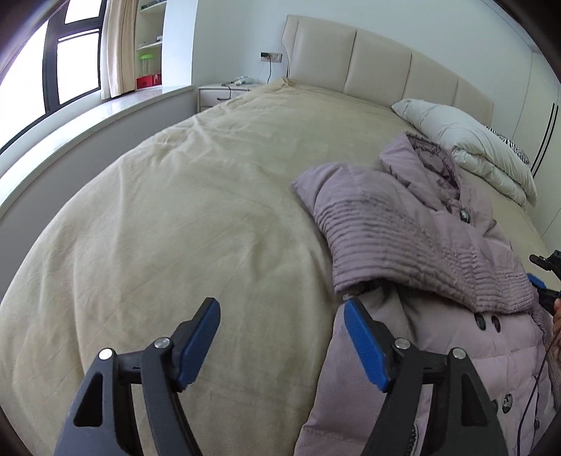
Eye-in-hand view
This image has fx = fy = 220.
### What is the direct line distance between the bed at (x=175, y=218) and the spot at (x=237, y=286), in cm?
10.3 cm

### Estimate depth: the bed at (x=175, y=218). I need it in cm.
20.1 cm

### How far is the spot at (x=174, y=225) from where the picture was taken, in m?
0.193 m

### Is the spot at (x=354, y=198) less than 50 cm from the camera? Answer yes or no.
yes

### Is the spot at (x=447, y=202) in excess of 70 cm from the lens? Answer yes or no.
no

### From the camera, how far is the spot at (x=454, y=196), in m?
0.303 m

